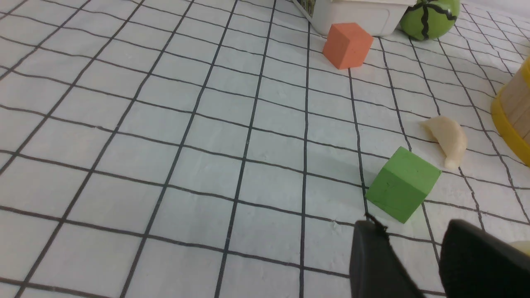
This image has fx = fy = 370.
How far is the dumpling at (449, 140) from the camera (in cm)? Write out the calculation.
True size ≈ 5.1 cm
Edges: (436, 116), (461, 161)
Apparent size = √((461 - 436)² + (161 - 116)²) = 51 px
Depth = focal length × true size / apparent size = 370 × 5.1 / 51 = 37.0 cm
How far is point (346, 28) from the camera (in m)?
0.42
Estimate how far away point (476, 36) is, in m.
0.62
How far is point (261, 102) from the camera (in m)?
0.35
